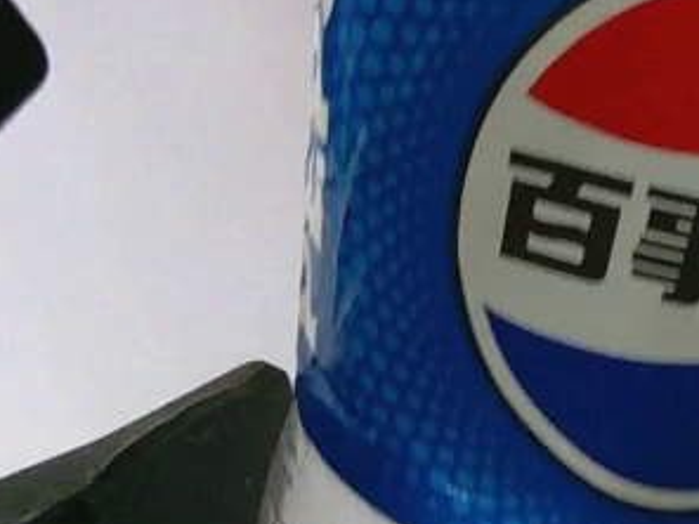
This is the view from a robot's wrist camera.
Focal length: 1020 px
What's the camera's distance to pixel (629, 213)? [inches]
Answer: 3.3 inches.
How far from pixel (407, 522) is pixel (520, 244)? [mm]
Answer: 34 millimeters.
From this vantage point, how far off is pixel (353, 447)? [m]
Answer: 0.108 meters.
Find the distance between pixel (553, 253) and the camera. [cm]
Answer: 8.8 centimeters.
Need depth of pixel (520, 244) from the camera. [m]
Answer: 0.089 meters.
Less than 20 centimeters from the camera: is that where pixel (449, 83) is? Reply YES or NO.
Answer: YES.
